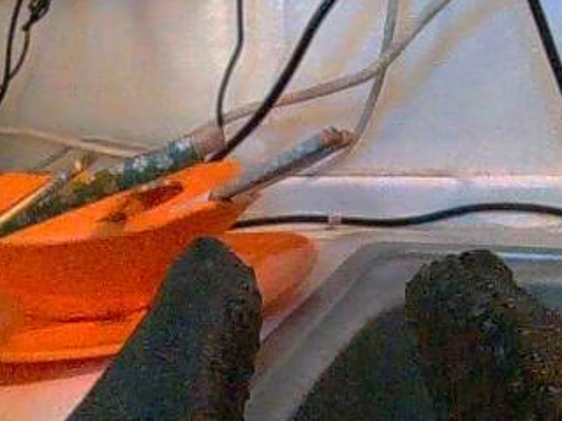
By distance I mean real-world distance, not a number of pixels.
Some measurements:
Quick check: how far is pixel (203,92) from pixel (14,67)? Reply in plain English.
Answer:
About 19.1 centimetres apart.
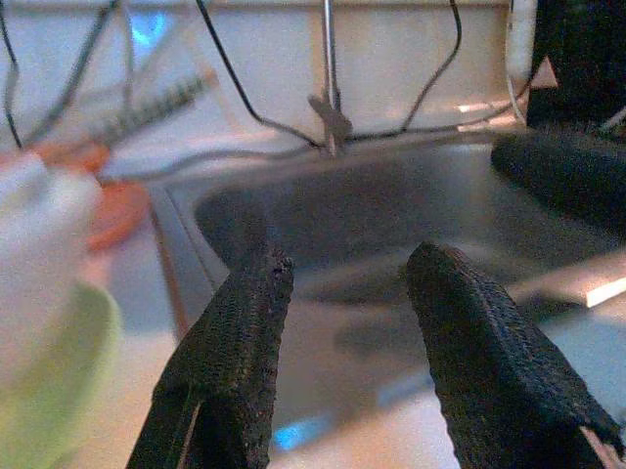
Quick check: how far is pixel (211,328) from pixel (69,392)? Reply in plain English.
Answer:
About 9.5 centimetres apart.
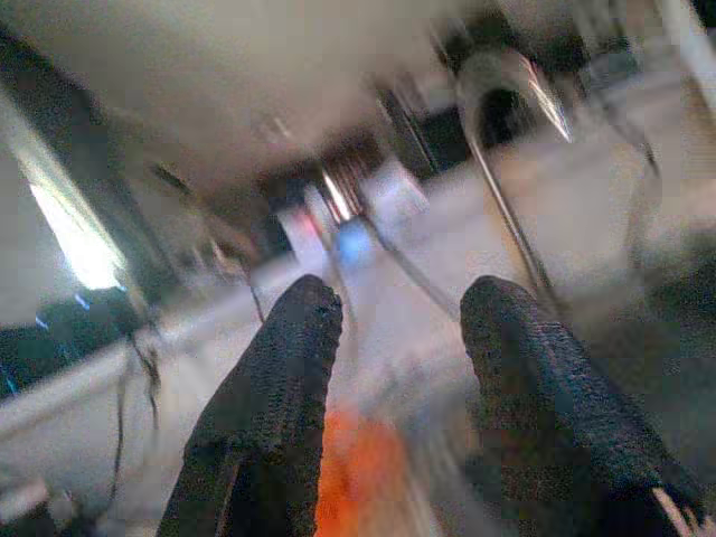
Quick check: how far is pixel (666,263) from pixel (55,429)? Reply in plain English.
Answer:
About 84.6 centimetres apart.
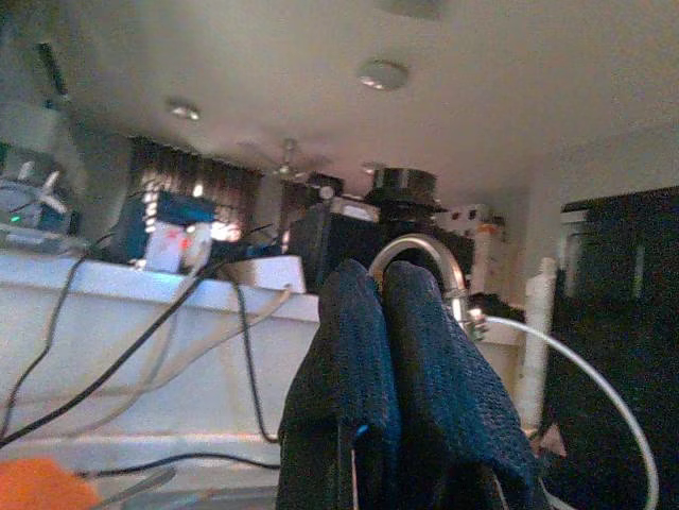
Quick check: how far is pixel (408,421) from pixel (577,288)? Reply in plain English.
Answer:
About 66.4 centimetres apart.
